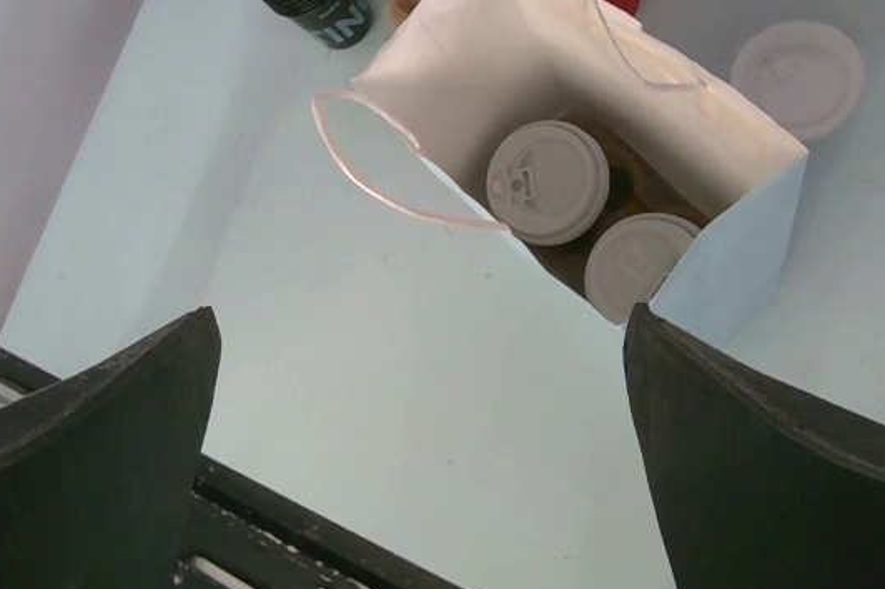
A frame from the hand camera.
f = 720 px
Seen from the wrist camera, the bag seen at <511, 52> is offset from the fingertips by 5.9 cm to the right.
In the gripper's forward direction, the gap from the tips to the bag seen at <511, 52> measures 32.1 cm.
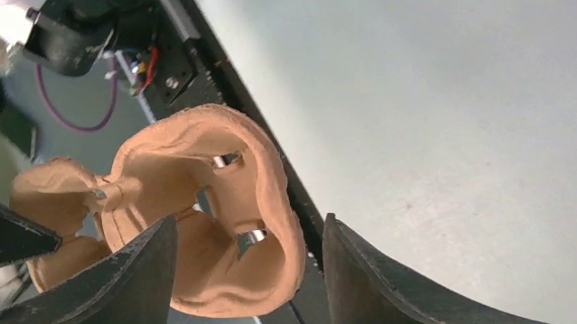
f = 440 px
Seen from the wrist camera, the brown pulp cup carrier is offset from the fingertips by 4.5 cm to the left.
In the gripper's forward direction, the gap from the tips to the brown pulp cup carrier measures 7.3 cm.
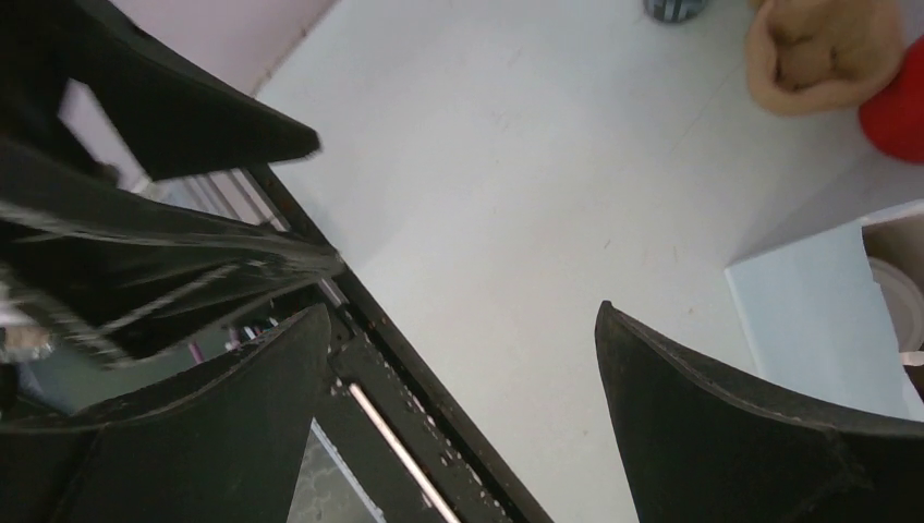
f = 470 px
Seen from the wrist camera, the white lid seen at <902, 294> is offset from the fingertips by 30.2 cm to the right.
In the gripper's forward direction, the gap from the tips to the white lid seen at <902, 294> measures 10.2 cm.
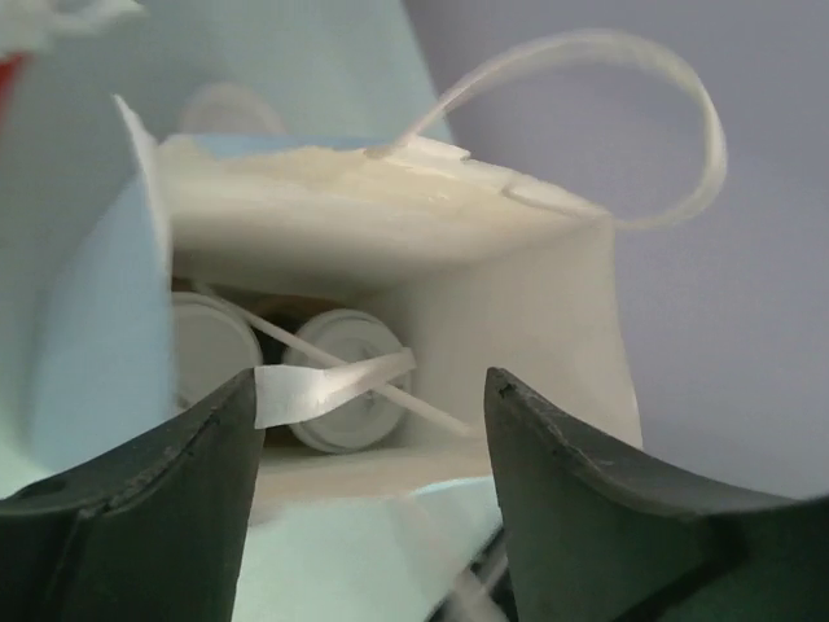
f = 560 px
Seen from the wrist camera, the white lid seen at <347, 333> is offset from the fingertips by 1.9 cm to the left.
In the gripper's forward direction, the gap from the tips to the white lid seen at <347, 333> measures 13.9 cm.
